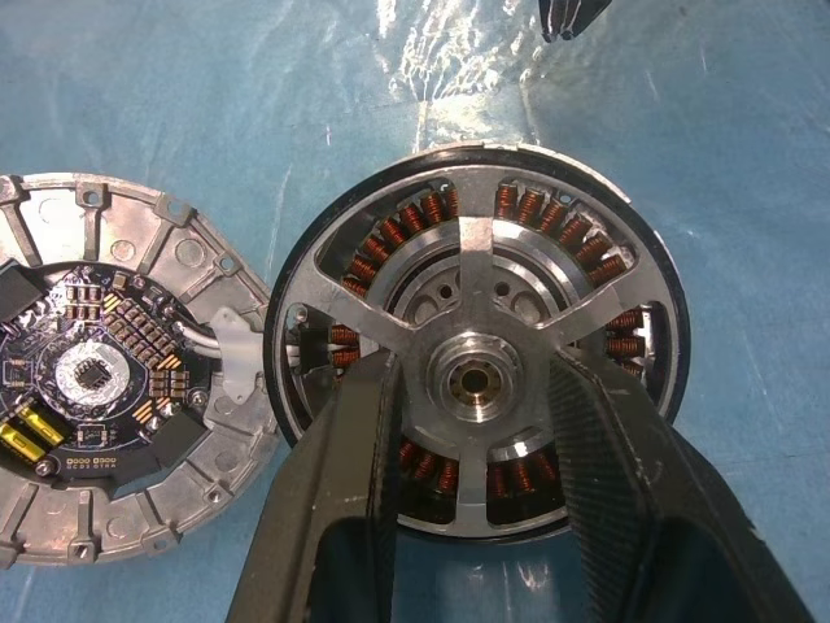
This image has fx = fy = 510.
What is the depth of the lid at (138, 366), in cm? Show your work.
Actual size ≈ 9.1 cm
Endpoints: (138, 186), (138, 552)
Size in the image = 552 − 186 = 366 px
Distance from the camera = focal length × actual size / size in the image = 510 × 9.1 / 366 = 12.7 cm
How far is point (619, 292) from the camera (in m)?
0.103
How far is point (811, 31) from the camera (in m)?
0.212
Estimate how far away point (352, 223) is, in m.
0.109
